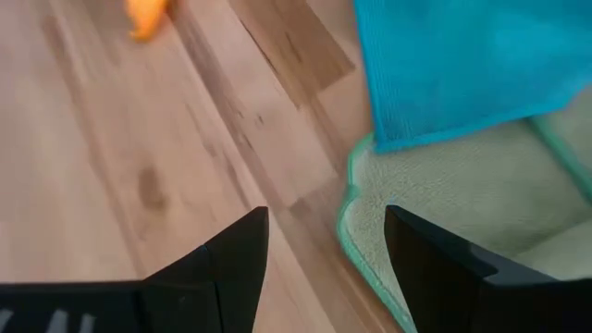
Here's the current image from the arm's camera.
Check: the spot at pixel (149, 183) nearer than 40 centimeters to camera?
yes
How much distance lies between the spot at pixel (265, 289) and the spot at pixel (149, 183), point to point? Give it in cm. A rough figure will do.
10
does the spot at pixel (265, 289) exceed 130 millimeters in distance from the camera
yes
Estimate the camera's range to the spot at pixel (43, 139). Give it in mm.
229
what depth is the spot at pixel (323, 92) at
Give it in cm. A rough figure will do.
18
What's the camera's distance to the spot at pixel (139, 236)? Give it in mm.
190
